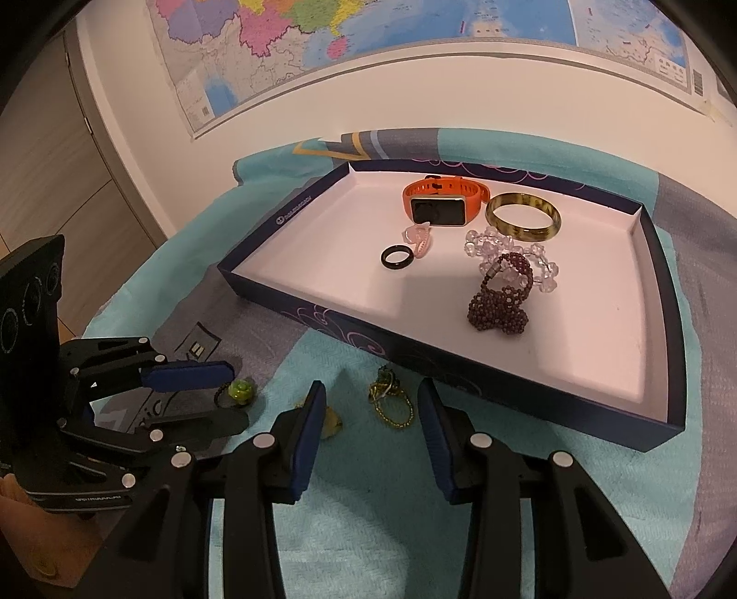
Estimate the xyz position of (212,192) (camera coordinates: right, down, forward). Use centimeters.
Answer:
(-45.2, -36.1, 66.0)

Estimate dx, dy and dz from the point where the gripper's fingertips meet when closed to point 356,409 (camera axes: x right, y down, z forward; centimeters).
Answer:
(-0.8, 0.8, 0.4)

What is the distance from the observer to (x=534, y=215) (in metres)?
0.191

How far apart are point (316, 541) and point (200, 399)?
11.8 cm

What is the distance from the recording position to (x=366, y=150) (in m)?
0.326

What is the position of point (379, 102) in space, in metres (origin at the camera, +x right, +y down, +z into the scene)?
(0.012, -0.273, 0.279)

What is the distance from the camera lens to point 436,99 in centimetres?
24.4

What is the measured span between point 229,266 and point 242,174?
40.0 cm

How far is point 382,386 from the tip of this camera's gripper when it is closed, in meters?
0.009

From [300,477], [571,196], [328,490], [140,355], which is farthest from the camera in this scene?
[571,196]

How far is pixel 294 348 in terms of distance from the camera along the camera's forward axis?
16.8cm

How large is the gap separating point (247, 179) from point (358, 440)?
1.807 ft

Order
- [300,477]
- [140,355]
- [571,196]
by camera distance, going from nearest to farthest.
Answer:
[300,477]
[140,355]
[571,196]

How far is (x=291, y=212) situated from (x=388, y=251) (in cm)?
10.9

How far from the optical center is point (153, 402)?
165mm

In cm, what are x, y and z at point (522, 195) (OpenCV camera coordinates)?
(12.9, -10.5, 19.9)

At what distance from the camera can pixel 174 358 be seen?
0.620 feet

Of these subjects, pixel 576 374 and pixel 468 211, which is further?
pixel 468 211

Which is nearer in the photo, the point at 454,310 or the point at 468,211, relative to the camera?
the point at 454,310

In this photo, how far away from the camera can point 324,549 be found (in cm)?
9.0

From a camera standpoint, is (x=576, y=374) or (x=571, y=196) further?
(x=571, y=196)

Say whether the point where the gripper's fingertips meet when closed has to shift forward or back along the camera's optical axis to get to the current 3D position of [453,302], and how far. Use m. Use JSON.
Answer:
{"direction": "forward", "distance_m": 0.029}

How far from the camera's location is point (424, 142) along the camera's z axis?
0.278 meters

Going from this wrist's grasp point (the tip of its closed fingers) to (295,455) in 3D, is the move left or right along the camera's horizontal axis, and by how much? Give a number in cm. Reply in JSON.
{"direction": "left", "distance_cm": 2.3}

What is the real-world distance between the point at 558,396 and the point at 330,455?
101 mm

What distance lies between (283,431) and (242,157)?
58.1 cm

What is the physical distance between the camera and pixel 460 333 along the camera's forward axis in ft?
0.473
